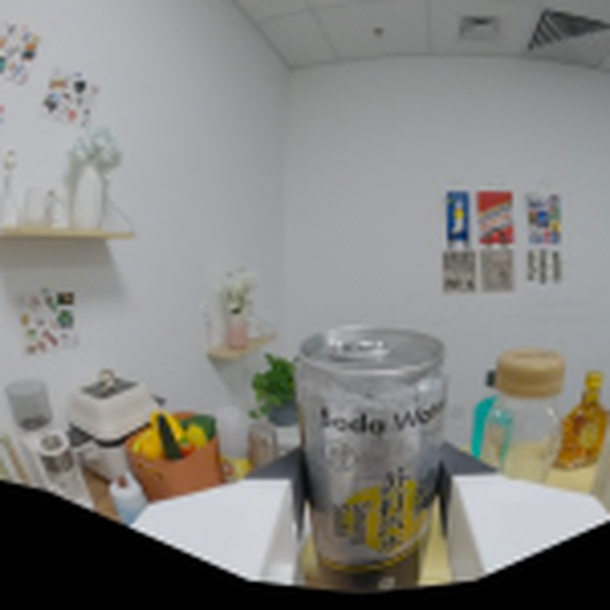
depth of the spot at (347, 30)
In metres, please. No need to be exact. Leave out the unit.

1.53

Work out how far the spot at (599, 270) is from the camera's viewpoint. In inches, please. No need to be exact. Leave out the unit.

60

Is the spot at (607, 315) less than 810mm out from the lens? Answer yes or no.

no

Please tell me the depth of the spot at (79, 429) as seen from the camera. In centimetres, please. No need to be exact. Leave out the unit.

68

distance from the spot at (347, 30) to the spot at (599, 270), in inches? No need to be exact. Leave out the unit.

79

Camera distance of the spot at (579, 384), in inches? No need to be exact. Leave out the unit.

64

